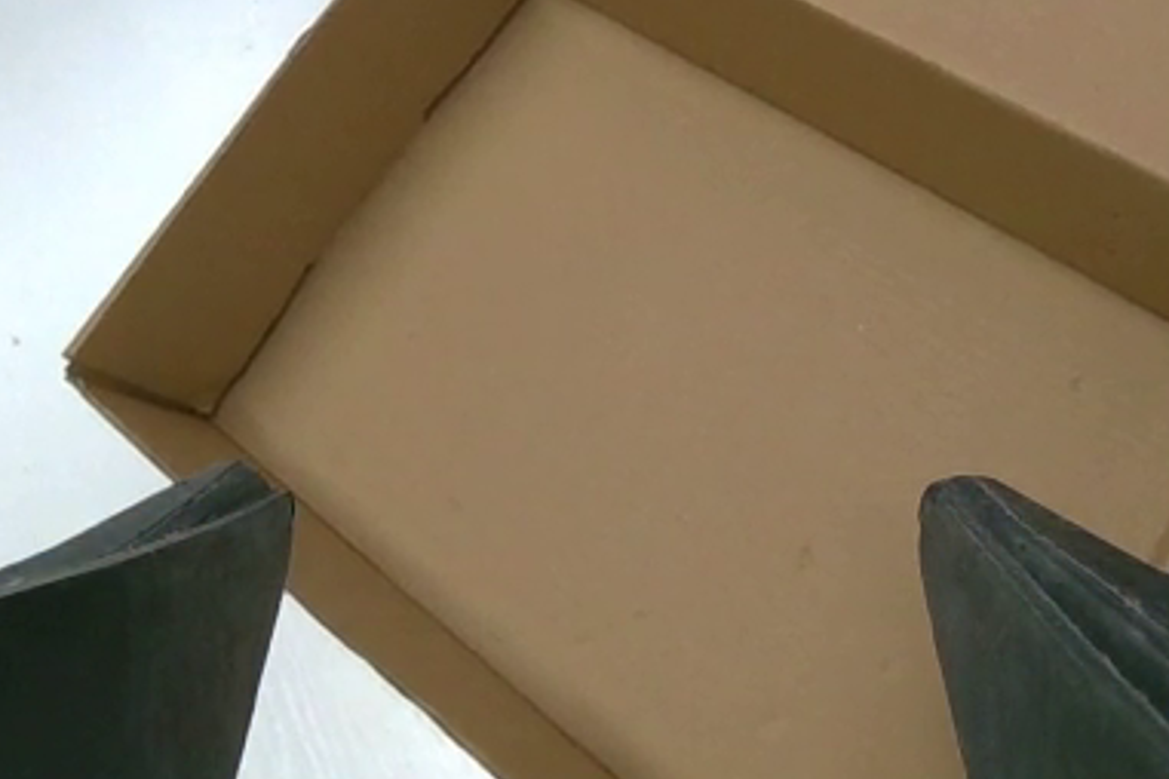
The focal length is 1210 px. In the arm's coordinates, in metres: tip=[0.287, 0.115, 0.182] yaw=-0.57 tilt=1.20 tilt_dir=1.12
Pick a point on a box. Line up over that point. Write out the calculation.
Box: at (922, 56)
Where the gripper would land: (805, 623)
Offset right in the image ≈ 0.041 m
Offset up in the image ≈ 0.125 m
Image right, in the arm's axes = (cos(yaw), sin(yaw)) = (cos(-0.57), sin(-0.57)) = (0.842, -0.540)
Image up, in the arm's axes = (-sin(yaw), cos(yaw)) = (0.540, 0.842)
Move = offset right · image right + offset up · image up = 0.041 · (0.842, -0.540) + 0.125 · (0.540, 0.842) = (0.102, 0.083) m
New position = tip + move = (0.287, 0.115) + (0.102, 0.083) = (0.389, 0.198) m
Length of the move = √(0.102² + 0.083²) = 0.132 m
Already lined up (within 0.02 m)? 0.132 ≥ 0.02, so no
